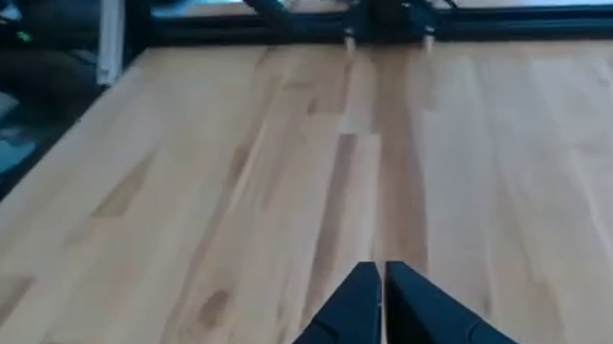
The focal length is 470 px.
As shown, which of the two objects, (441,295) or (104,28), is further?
(104,28)

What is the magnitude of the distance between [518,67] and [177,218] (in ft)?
1.453

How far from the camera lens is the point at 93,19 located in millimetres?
781

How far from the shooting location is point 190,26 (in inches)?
29.25

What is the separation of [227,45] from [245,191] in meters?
0.344

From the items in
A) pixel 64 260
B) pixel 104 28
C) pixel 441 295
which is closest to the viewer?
pixel 441 295

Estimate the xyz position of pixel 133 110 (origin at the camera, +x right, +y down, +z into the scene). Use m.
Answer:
(-0.209, -0.074, 0.596)

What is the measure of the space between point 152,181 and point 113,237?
0.252 ft

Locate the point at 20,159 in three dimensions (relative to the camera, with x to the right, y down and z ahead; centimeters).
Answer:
(-30.5, -1.2, 52.8)

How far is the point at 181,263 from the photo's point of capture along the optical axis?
1.257 feet

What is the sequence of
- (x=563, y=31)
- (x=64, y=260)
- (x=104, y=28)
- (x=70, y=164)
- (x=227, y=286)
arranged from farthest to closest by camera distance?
(x=104, y=28) > (x=563, y=31) > (x=70, y=164) > (x=64, y=260) > (x=227, y=286)

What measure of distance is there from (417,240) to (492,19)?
0.427m

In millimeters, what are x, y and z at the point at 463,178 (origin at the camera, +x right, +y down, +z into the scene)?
(146, 6, 424)

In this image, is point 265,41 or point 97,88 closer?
point 97,88

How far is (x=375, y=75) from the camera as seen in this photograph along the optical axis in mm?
594

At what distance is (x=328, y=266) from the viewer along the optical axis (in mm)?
362

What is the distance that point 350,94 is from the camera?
0.566m

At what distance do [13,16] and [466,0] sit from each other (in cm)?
70.3

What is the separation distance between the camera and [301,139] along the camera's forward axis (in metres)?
0.503

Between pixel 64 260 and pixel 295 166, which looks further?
pixel 295 166

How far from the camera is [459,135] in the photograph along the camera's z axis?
18.79 inches

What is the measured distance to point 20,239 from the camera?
1.418 feet

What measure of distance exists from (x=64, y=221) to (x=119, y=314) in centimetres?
13.6
